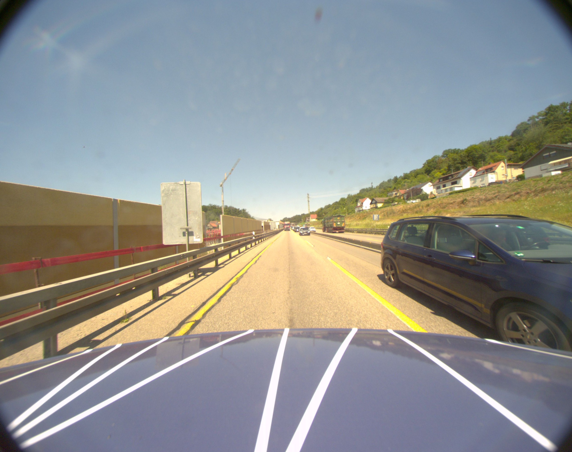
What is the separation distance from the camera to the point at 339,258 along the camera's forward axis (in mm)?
9739

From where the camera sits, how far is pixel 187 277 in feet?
17.5

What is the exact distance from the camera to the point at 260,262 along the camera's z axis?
31.3 feet

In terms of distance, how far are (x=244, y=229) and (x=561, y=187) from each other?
172ft

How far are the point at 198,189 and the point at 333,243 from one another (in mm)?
13286

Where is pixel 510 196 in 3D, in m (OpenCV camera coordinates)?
(44.88, -6.26, 40.37)

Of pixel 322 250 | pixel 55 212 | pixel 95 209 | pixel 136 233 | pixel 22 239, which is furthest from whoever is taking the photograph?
pixel 322 250

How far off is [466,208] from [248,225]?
50.5 metres

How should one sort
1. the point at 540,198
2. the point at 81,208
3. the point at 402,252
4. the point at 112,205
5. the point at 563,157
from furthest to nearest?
the point at 563,157 → the point at 540,198 → the point at 112,205 → the point at 81,208 → the point at 402,252

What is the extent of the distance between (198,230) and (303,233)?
29.1 m

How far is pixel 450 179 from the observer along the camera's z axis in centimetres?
7965

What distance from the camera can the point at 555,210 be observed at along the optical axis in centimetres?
2186

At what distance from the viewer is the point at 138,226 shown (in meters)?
10.6

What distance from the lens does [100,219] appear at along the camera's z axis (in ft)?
28.0

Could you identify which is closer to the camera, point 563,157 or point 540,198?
point 540,198

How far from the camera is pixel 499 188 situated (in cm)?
4508

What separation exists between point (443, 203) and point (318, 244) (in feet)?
191

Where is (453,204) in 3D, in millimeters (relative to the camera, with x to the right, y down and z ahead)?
(44295, -6331, 53619)

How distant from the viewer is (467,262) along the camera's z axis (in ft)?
9.59

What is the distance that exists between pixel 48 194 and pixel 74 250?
6.84 feet

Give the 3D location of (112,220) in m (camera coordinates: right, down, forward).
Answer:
(-7.92, -0.35, 9.13)

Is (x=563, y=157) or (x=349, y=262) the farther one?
(x=563, y=157)

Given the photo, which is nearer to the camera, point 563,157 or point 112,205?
point 112,205
